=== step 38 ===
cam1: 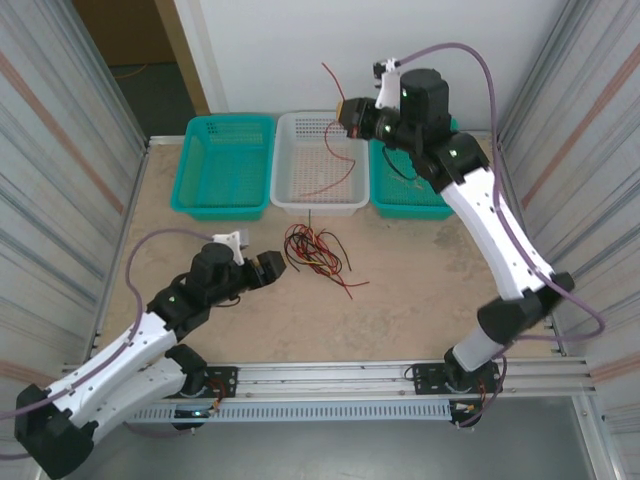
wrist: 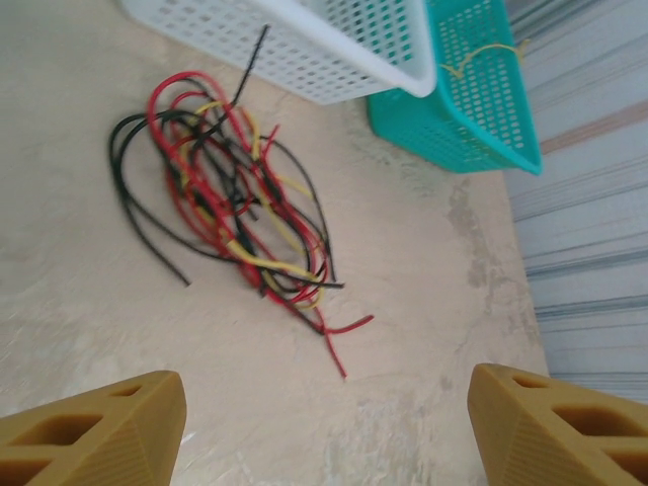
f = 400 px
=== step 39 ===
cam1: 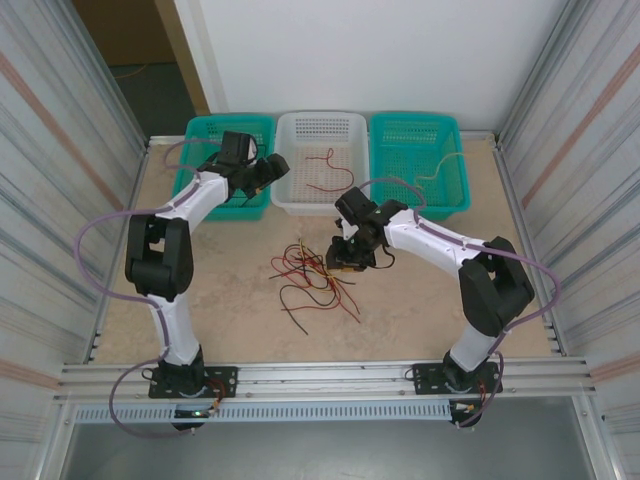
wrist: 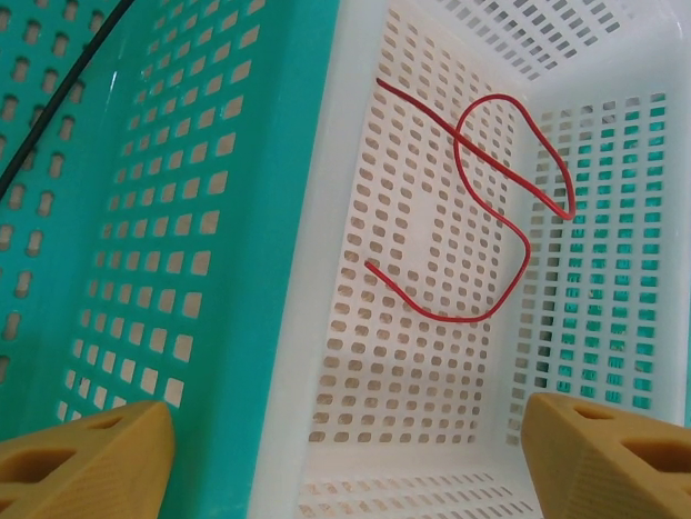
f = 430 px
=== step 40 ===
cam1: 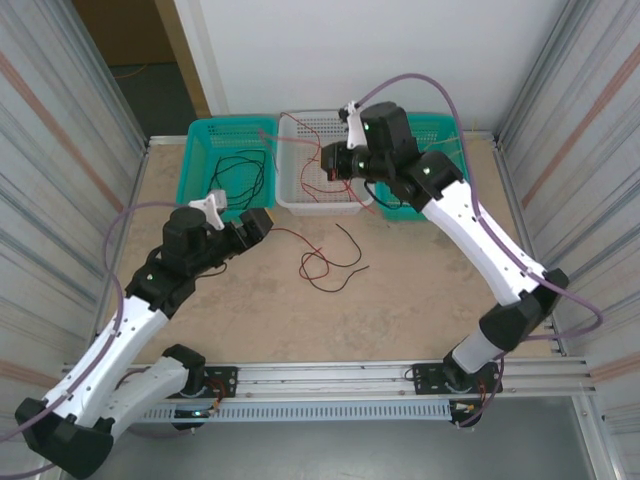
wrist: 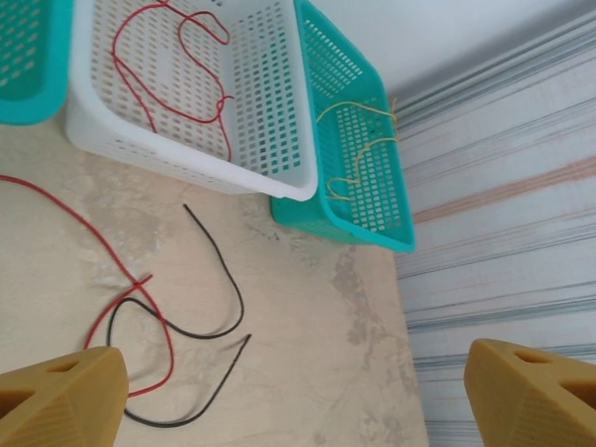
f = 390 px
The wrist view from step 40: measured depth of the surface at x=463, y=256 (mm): 794
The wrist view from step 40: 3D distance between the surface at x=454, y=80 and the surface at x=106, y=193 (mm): 778
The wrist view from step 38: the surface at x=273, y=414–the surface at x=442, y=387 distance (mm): 224
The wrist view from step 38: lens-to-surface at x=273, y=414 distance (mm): 272
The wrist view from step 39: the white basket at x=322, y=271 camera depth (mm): 108
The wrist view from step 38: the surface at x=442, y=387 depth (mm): 421
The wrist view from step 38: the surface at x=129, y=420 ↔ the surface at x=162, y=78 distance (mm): 264
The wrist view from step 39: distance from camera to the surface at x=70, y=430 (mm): 77
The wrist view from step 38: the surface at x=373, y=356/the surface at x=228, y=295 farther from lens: surface at x=373, y=356
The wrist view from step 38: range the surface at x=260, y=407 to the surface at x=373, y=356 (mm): 126
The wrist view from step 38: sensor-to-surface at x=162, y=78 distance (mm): 276
